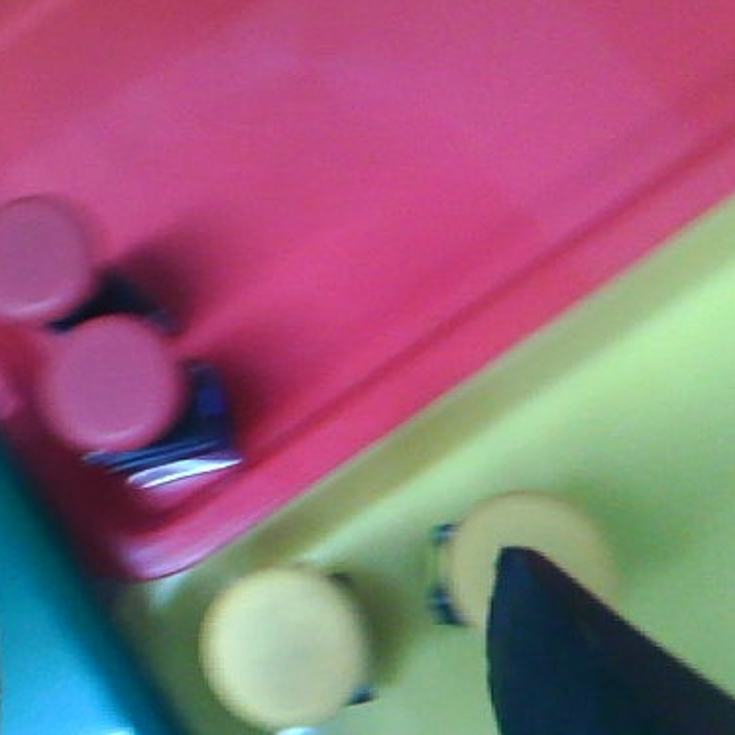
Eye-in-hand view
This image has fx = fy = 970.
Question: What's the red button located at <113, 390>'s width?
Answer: 3.9 centimetres.

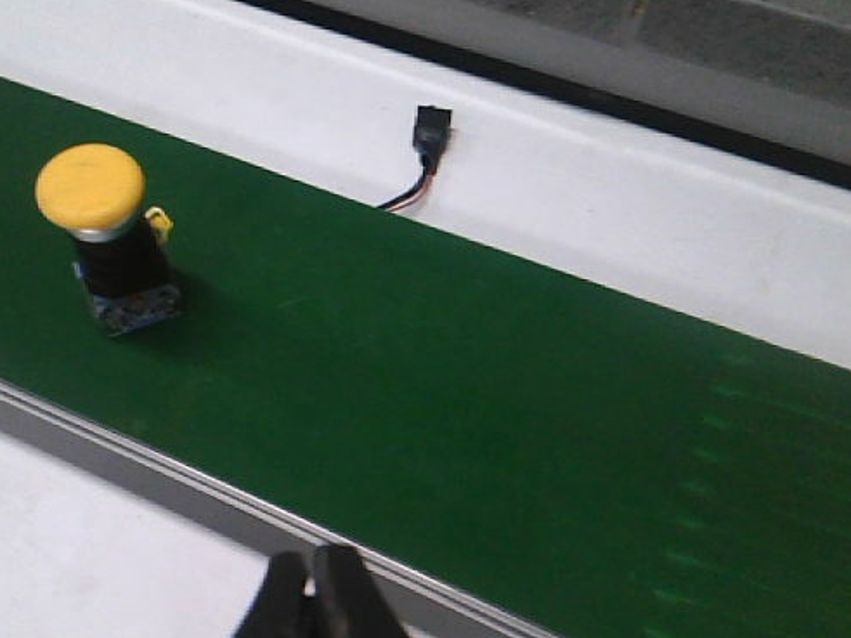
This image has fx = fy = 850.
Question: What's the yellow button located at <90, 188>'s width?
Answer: 3.5 centimetres.

